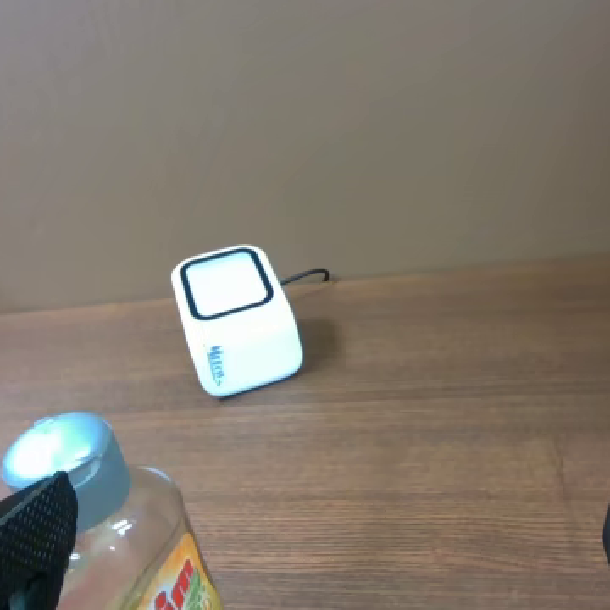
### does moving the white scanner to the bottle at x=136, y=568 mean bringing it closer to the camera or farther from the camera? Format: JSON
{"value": "closer"}

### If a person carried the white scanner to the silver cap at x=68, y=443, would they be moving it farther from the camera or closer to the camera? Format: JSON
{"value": "closer"}

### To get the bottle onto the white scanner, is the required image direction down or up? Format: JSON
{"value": "up"}

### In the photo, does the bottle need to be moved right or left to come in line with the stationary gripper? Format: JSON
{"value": "right"}

